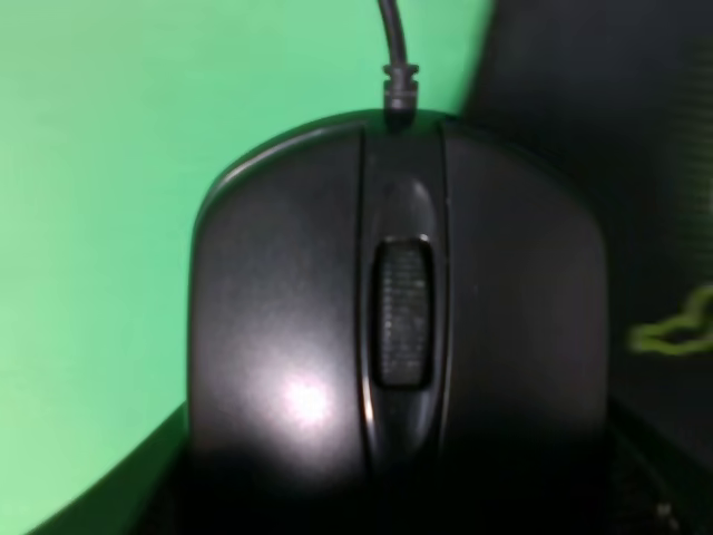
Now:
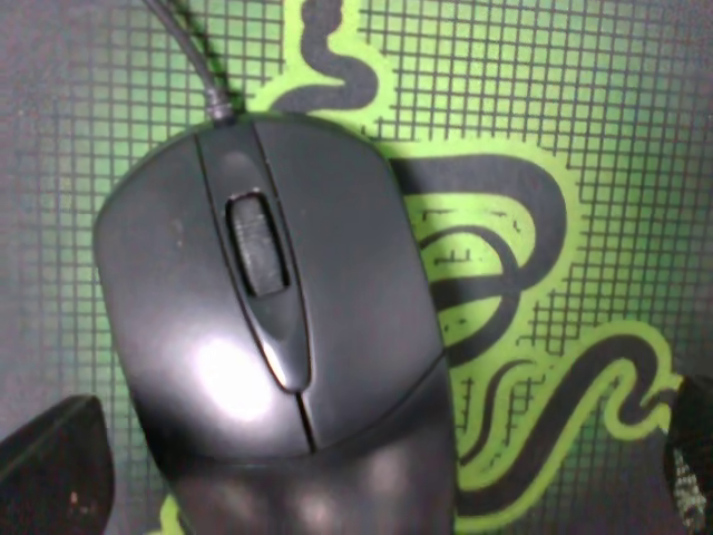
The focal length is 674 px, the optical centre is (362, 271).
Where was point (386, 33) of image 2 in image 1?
out of view
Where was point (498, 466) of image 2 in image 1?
out of view
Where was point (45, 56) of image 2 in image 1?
out of view
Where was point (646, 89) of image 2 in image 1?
out of view
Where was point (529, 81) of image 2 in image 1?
out of view
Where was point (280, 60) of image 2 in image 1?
out of view
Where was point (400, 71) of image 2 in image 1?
out of view
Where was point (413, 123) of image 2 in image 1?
out of view
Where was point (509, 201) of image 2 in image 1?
out of view
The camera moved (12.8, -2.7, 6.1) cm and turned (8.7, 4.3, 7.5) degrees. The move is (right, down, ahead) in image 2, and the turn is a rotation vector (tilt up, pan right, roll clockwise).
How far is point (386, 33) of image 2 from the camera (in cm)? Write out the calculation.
Match in image 1: out of view, so can't triangulate
Estimated depth: about 14.0 cm
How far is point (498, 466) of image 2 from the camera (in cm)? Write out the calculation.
Match in image 1: out of view, so can't triangulate
Estimated depth: about 16.2 cm
